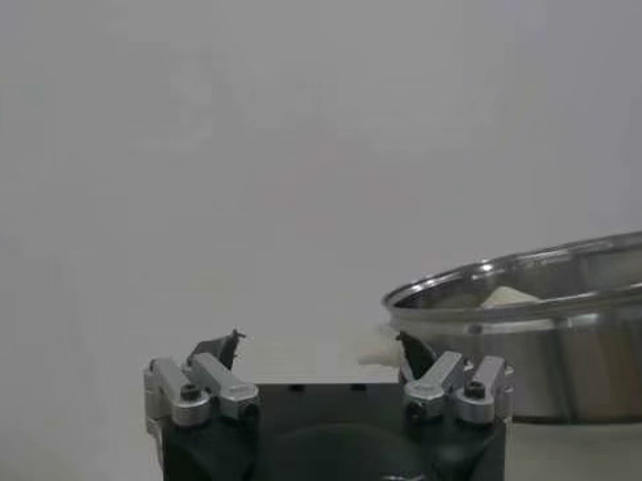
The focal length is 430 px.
For this image, is pixel (242, 211) less than 800 millimetres away from the camera? yes
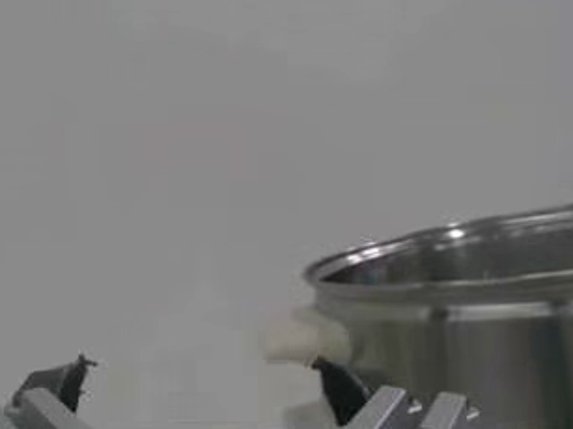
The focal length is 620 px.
For this image, is pixel (560, 383) less than 400 millimetres away from the camera? yes
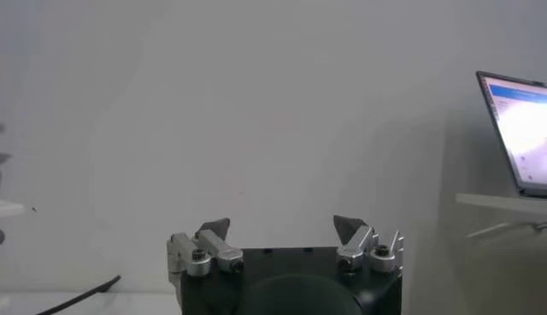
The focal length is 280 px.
For this image, is pixel (240, 191) less than 210 millimetres away from the camera? no
